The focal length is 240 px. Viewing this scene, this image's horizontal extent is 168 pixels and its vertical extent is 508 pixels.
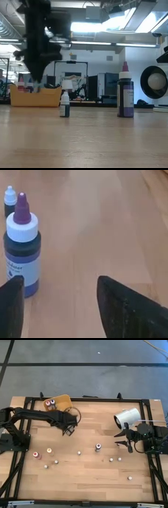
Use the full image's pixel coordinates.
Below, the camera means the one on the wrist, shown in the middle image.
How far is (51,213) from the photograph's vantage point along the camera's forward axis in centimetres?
35.4

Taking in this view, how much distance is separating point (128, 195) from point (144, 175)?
83 mm

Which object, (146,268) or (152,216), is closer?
(146,268)

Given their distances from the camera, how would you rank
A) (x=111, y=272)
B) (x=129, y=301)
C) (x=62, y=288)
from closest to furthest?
(x=129, y=301)
(x=62, y=288)
(x=111, y=272)

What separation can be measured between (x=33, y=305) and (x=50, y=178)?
25.9 cm

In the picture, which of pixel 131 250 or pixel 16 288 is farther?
pixel 131 250

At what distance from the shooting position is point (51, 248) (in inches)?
11.98

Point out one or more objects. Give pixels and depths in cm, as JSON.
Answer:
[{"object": "purple bottle", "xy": [23, 250], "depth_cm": 20.1}]

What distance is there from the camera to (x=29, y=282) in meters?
0.234

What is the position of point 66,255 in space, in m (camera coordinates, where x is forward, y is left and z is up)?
(0.299, 0.023, -0.002)

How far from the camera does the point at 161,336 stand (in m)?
0.067

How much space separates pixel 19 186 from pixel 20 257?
0.747 ft

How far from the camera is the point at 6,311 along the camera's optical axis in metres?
0.069

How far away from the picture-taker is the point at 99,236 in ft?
1.096

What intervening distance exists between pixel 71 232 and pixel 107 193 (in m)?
0.123

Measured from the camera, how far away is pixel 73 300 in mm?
257

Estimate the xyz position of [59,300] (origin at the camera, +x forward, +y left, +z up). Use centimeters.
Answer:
(25.5, 2.6, -4.9)

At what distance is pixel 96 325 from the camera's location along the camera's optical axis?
24.2 centimetres
